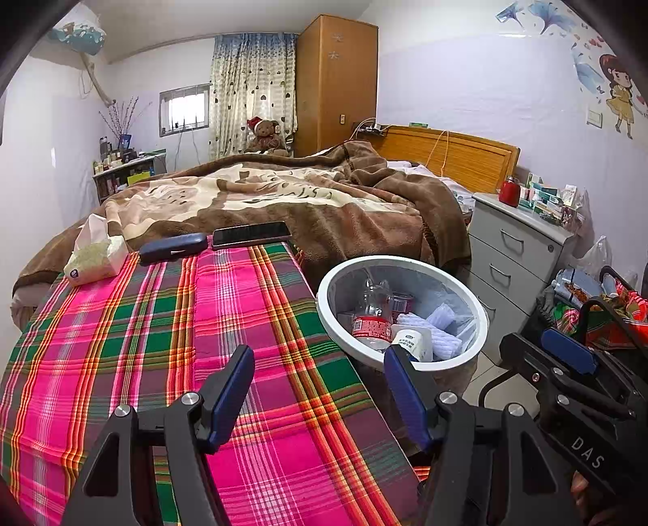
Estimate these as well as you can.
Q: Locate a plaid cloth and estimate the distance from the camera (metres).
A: (161,343), 0.25 meters
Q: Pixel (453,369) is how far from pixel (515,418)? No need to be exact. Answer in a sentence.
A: The 3D distance between pixel (515,418) and pixel (453,369) comes to 0.19 meters.
